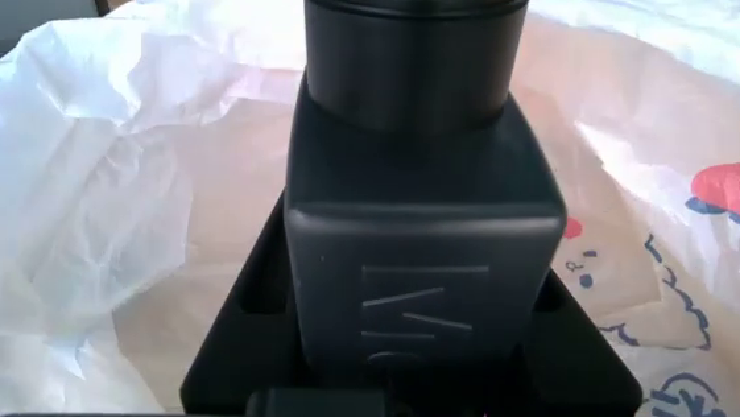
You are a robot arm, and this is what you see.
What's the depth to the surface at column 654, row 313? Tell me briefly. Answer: Approximately 21.1 centimetres.
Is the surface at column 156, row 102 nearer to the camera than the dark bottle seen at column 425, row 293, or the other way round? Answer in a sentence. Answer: I'd say the dark bottle seen at column 425, row 293.
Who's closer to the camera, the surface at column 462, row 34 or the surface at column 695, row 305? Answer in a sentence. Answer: That's the surface at column 462, row 34.
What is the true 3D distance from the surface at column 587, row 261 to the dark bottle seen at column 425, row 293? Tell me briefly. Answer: About 20.8 centimetres, straight-line.
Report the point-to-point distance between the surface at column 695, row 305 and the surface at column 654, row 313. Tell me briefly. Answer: 1.7 centimetres
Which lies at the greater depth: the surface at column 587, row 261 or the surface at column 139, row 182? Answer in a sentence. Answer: That's the surface at column 587, row 261.
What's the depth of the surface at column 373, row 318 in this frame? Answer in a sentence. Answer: The surface at column 373, row 318 sits about 6.7 centimetres away.
